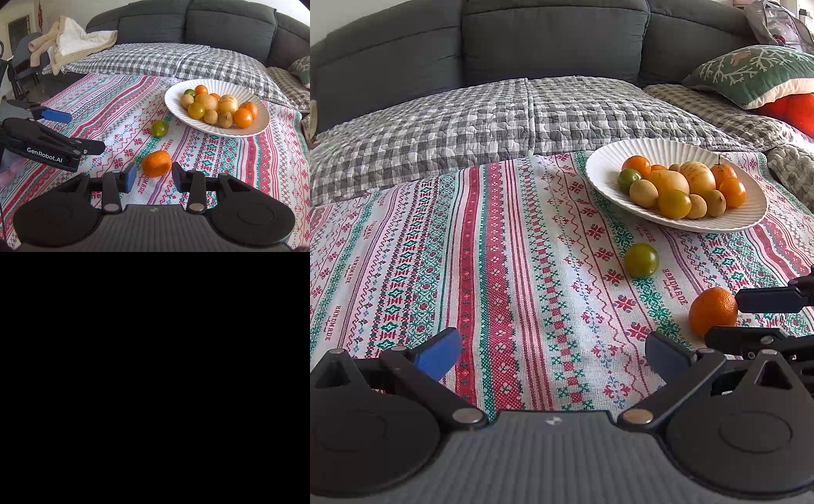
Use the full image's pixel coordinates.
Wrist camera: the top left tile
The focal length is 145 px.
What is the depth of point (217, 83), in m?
0.317
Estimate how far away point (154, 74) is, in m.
0.442
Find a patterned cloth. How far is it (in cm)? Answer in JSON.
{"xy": [108, 108], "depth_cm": 31.3}
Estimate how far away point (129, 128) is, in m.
0.258
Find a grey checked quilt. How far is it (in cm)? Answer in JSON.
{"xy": [155, 58], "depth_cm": 45.0}
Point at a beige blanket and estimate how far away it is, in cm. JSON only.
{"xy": [74, 43], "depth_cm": 90.8}
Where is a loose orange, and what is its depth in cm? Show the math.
Position in the image: (157, 163)
Opposite edges: (142, 169), (171, 159)
Apparent size = sqrt((171 - 142)^2 + (169 - 159)^2) = 31 px
Real size: about 3.7 cm
Depth = focal length * real size / apparent size = 145 * 3.7 / 31 = 17.3 cm
